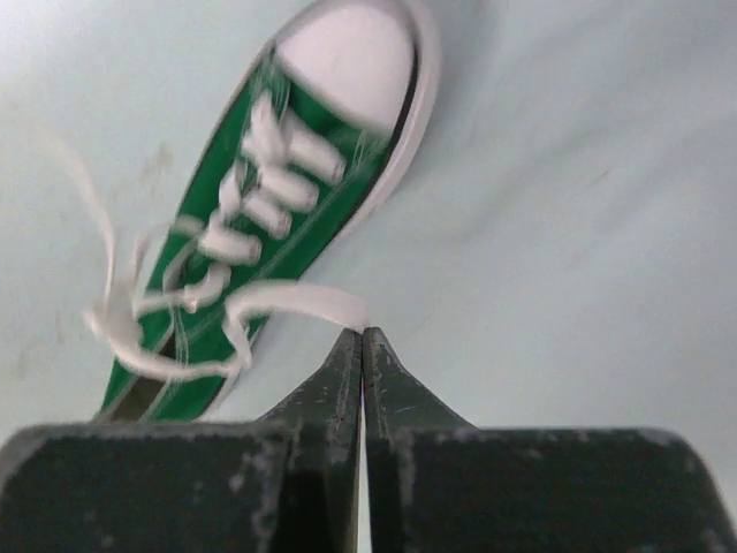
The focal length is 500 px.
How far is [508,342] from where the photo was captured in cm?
26.9

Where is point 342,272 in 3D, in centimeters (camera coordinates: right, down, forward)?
(-1.5, -0.2, 27.8)

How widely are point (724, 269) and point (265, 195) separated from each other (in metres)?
0.227

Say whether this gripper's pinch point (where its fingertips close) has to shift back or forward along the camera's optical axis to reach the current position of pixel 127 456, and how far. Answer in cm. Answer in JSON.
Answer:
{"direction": "back", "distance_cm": 11.6}

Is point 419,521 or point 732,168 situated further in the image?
point 732,168

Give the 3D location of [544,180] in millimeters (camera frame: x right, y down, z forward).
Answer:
(89, -49, 254)

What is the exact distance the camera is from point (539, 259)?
26.0cm

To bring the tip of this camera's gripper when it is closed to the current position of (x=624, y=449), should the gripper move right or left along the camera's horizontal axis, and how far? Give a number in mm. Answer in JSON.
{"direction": "right", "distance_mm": 20}

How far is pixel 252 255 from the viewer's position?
22.3 cm

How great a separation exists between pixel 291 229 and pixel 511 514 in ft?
0.672

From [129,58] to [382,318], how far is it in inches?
8.14

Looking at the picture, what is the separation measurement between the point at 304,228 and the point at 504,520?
20.5 centimetres

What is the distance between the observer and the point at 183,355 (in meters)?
0.230

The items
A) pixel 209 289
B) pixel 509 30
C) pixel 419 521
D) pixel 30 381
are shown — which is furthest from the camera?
pixel 30 381

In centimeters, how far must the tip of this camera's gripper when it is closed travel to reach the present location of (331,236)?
10.0

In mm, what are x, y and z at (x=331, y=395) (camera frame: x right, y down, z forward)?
(-7, 22, 92)

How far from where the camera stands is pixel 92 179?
29.4 cm

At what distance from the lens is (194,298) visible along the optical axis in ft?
0.723

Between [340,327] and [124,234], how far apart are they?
0.467 feet

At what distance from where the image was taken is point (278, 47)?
230 millimetres

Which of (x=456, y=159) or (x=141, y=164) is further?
(x=141, y=164)

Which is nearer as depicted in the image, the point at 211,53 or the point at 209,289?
the point at 209,289

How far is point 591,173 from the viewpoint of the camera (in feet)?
0.819

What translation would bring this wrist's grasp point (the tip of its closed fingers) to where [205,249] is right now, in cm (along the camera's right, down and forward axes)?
(-6.9, -3.0, 6.8)

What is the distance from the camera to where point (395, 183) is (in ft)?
0.819

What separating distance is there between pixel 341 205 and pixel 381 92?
0.054 metres

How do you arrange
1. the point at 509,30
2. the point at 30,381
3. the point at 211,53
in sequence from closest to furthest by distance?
the point at 509,30 < the point at 211,53 < the point at 30,381
